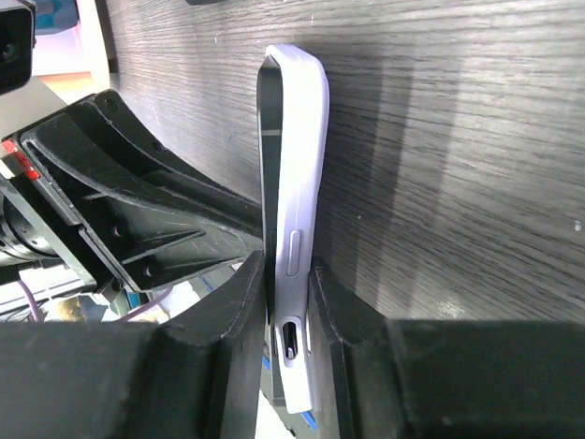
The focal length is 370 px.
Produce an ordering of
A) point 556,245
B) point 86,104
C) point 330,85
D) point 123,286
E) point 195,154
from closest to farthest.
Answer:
point 556,245 → point 330,85 → point 86,104 → point 123,286 → point 195,154

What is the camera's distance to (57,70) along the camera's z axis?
572 mm

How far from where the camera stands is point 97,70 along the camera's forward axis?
48.7 cm

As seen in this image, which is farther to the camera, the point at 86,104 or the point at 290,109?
the point at 86,104

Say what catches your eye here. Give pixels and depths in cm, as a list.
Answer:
- lavender phone case (306, 163): 10.8 cm

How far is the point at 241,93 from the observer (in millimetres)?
205

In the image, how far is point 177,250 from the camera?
0.200 metres

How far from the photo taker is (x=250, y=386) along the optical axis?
7.8 cm

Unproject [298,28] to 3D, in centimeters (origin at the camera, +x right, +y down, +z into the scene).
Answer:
(0.2, -7.7, 14.7)

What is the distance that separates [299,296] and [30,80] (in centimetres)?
18.4

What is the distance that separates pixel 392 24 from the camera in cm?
10.9

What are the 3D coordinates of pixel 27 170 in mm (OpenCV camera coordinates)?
(-123, -23, 169)

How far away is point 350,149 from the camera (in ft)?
0.462

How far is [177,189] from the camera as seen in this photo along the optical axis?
0.192 meters

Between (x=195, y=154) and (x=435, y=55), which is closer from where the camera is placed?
(x=435, y=55)

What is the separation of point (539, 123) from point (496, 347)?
0.071 metres

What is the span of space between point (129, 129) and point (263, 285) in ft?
0.427

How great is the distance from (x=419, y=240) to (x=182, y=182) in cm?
12.6
